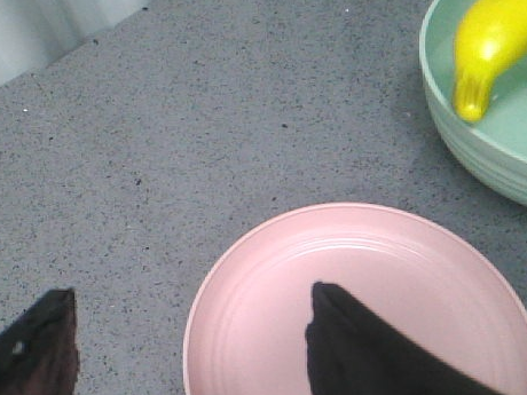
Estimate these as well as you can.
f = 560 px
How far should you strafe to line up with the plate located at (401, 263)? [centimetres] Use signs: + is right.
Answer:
+14.0
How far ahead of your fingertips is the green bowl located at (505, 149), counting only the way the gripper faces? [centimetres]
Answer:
18.4
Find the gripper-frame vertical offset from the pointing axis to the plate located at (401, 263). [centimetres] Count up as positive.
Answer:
-9.8
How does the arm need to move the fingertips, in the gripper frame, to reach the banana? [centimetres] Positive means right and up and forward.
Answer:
[+17.7, +5.0, +22.2]
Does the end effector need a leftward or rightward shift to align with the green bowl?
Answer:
right
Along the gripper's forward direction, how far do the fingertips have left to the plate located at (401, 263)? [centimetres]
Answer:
22.4
